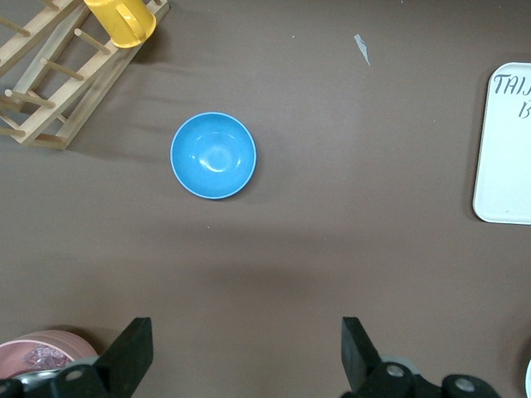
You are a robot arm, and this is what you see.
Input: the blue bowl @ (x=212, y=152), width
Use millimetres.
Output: 135 millimetres
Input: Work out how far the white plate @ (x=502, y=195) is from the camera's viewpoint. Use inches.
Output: 21.7 inches
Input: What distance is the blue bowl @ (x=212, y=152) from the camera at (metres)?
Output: 0.541 metres
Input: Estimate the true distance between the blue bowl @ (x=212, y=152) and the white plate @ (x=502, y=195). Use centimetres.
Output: 50.3 centimetres
